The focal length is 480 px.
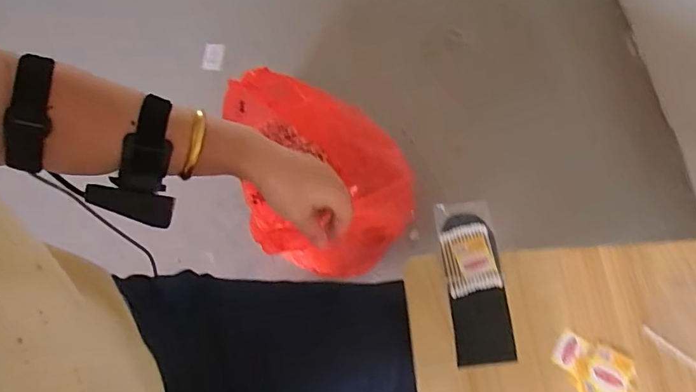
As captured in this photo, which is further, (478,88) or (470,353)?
(478,88)

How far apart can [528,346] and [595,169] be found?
1300mm

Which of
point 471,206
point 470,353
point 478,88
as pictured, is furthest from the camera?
point 478,88

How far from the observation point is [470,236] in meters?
0.546

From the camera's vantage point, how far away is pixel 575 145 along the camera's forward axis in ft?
5.259

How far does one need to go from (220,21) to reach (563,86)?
1.032 meters

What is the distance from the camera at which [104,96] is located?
37.6cm

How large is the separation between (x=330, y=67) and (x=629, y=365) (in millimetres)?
1093

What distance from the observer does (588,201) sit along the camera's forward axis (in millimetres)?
1623

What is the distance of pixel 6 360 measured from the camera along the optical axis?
0.183m

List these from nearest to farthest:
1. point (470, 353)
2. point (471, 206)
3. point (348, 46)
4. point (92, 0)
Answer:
point (470, 353) < point (471, 206) < point (92, 0) < point (348, 46)

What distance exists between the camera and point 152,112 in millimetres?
407

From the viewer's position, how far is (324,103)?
1.012 metres

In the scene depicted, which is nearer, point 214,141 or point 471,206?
point 214,141

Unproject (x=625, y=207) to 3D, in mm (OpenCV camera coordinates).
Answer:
(919, 39, 1584)

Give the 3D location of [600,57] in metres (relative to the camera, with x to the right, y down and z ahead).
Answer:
(0.768, -0.421, 1.462)

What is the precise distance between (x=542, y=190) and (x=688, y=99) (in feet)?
2.008

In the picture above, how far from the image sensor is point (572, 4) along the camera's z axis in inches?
52.21

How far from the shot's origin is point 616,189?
5.218ft

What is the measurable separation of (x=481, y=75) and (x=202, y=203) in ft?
3.014

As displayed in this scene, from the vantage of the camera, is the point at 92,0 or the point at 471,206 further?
the point at 92,0

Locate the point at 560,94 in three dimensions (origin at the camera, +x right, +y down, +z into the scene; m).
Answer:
(0.666, -0.316, 1.504)

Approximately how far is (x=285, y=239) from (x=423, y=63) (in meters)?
0.868
